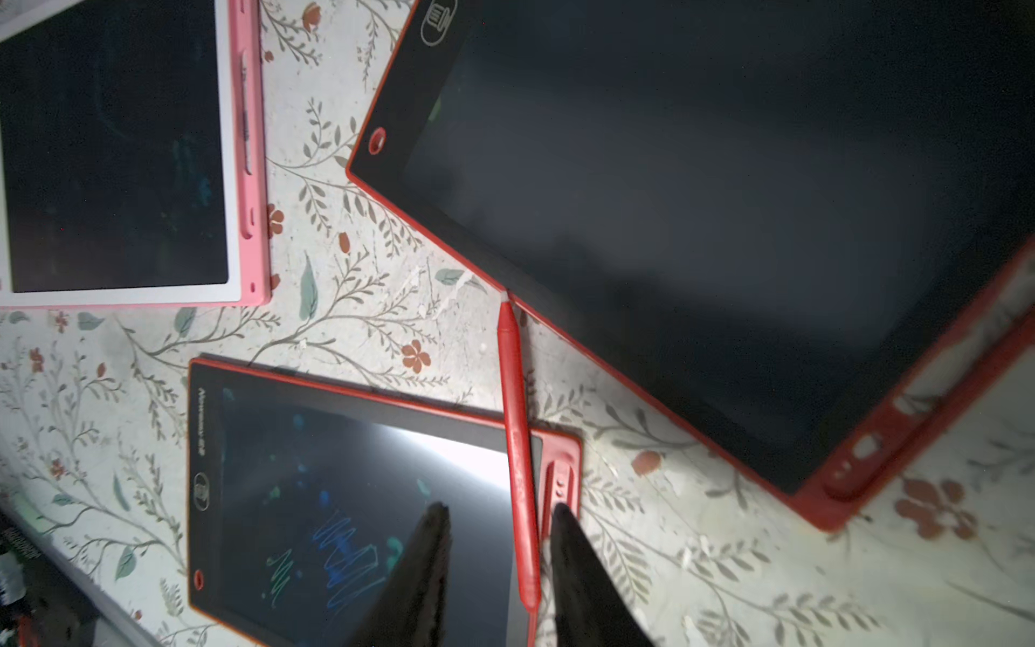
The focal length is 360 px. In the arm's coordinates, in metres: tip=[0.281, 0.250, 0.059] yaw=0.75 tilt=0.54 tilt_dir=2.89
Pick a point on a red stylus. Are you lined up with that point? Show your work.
Red stylus: pixel (518, 447)
Going straight down, the gripper lands at: (542, 455)
Error right in the image ≈ -0.009 m
Error up in the image ≈ 0.003 m
Image right, in the arm's axes = (cos(yaw), sin(yaw)) = (cos(0.75), sin(0.75)) = (0.732, 0.682)
Image up, in the arm's axes = (-sin(yaw), cos(yaw)) = (-0.682, 0.732)
Move = error right × image right + error up × image up = -0.009 × (0.732, 0.682) + 0.003 × (-0.682, 0.732) = (-0.009, -0.004) m
Target = tip + move = (0.281, 0.250) + (-0.009, -0.004) = (0.272, 0.246) m
Length of the move = √((-0.009)² + (-0.004)²) = 0.010 m
Lined up (within 0.02 m)? 0.010 < 0.02, so yes
